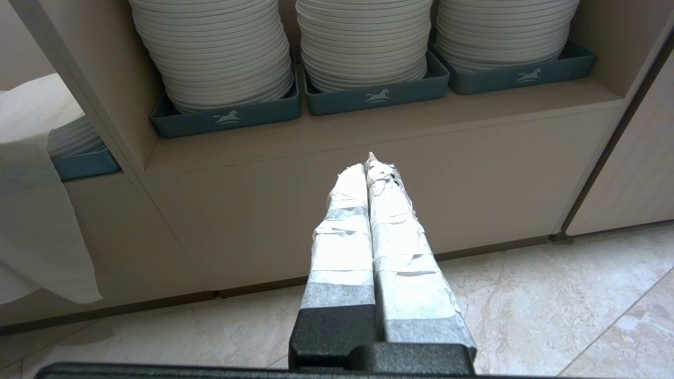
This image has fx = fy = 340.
camera-to-point (658,213) distance (mm) ... 793
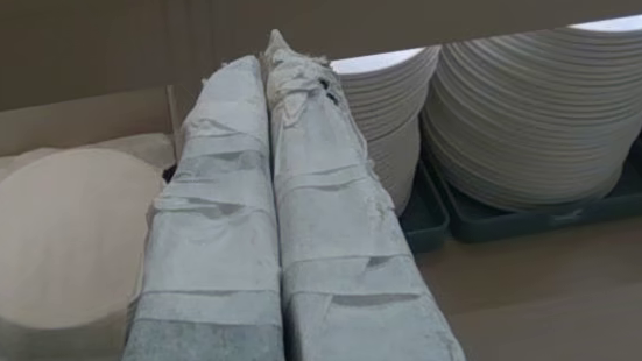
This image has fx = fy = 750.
camera-to-point (620,26) distance (mm) ... 728
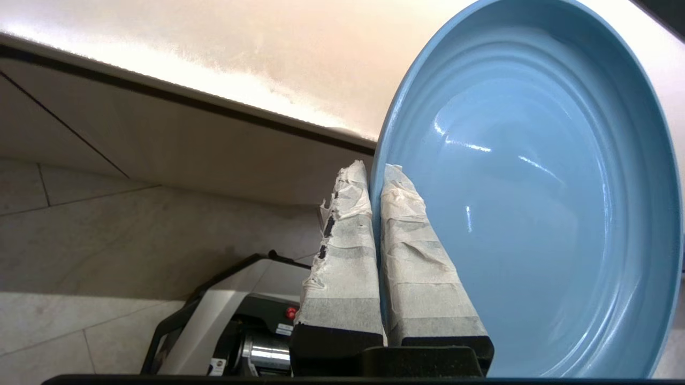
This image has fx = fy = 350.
camera-to-point (122,356) distance (mm) ... 898
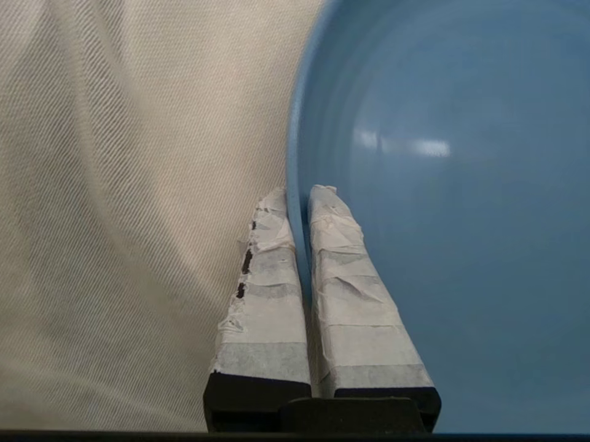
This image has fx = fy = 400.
camera-to-point (496,79) distance (mm) ... 171
